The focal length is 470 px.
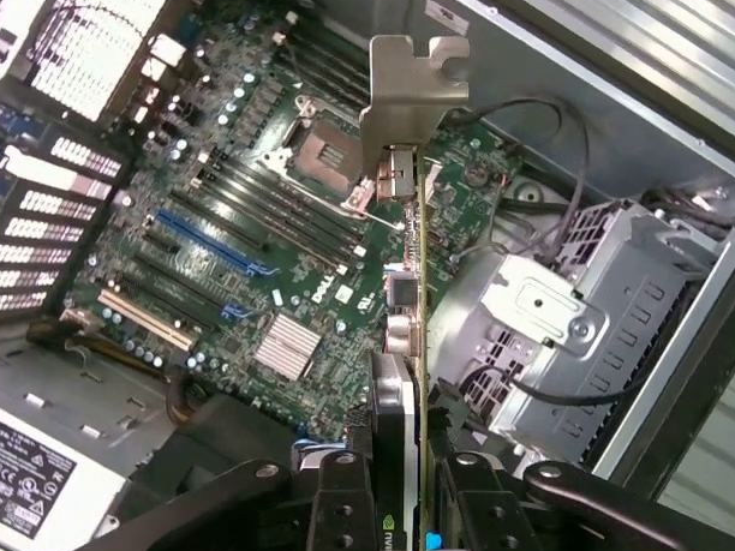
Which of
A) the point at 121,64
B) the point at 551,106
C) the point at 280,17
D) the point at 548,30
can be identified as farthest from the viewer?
the point at 280,17

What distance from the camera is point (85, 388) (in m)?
0.33

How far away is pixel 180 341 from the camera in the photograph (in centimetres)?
38.8

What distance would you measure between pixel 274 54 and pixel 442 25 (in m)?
0.16

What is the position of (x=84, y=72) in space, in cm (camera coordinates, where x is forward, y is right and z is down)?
(32.4, -19.3, -13.9)

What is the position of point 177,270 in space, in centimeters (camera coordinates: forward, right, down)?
(40.0, -16.1, -0.4)

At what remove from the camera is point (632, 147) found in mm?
306

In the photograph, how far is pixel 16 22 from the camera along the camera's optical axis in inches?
9.86

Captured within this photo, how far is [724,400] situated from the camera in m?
0.43

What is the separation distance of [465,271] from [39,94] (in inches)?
13.11

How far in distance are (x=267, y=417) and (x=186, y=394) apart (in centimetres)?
8.3

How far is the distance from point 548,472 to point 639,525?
22 millimetres

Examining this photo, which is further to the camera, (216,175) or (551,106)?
(216,175)

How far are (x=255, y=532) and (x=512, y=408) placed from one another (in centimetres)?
27.2

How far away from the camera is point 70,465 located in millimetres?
258

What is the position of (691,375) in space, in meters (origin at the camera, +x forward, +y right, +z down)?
(0.263, 0.184, 0.057)

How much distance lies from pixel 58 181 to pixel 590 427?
0.41 metres

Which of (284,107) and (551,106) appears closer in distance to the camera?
(551,106)

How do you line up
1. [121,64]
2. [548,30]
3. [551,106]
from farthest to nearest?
[121,64] → [551,106] → [548,30]

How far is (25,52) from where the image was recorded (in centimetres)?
25.9

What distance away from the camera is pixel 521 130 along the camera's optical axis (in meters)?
0.38

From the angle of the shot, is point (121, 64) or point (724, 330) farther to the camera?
point (121, 64)

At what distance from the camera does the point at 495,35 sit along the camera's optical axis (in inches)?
10.97
